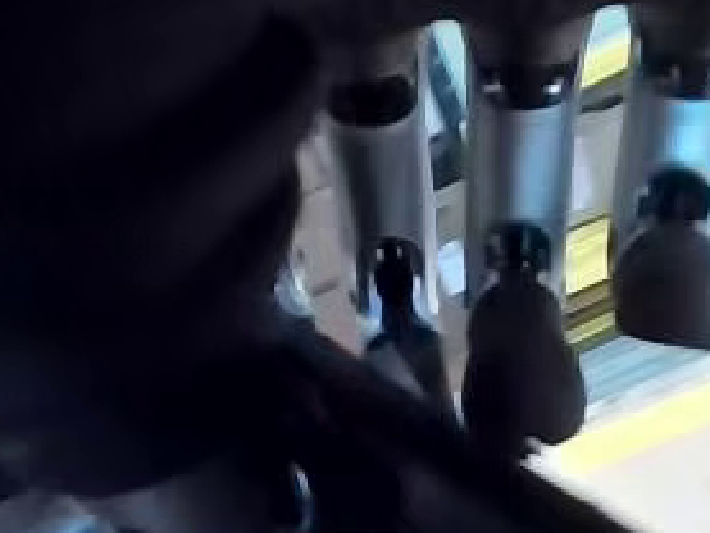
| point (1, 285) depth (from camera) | 6.8 cm |
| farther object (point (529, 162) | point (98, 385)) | point (529, 162) |
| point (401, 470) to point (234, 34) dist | 4.5 cm |
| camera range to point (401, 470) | 8.4 cm |
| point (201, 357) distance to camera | 7.3 cm |
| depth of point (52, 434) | 7.6 cm |
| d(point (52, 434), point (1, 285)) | 1.6 cm |
